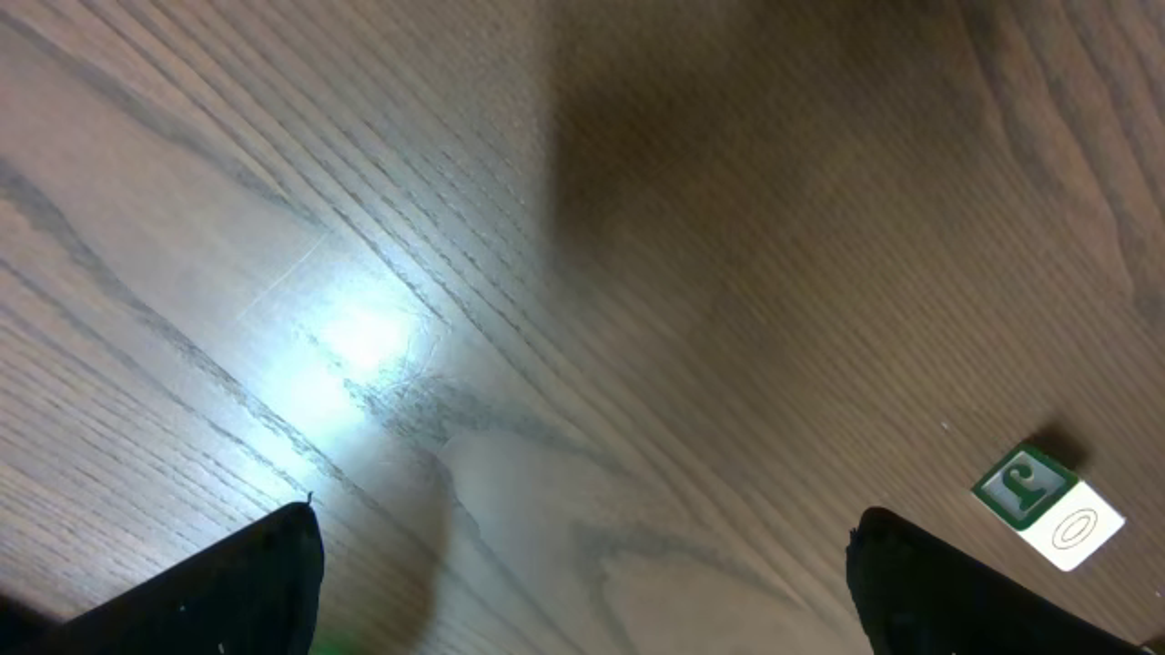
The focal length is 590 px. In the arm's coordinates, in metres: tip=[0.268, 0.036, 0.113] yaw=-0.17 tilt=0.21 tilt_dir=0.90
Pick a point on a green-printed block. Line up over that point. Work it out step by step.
Green-printed block: at (1043, 506)
Going straight down, the gripper lands at: (550, 327)
Offset right in the picture ~ 0.187 m
Offset up in the picture ~ -0.067 m
Picture right, in the arm's axes = (cos(yaw), sin(yaw)) = (cos(-0.17), sin(-0.17)) = (0.986, -0.169)
Picture up, in the arm's axes = (-sin(yaw), cos(yaw)) = (0.169, 0.986)
Move = offset right * picture right + offset up * picture up = 0.187 * (0.986, -0.169) + (-0.067) * (0.169, 0.986) = (0.173, -0.098) m
New position = tip + move = (0.268, 0.036) + (0.173, -0.098) = (0.441, -0.062) m
Distance to move = sqrt(0.173**2 + (-0.098)**2) = 0.199 m
Lined up before the move (within 0.02 m)? 0.199 >= 0.02, so no
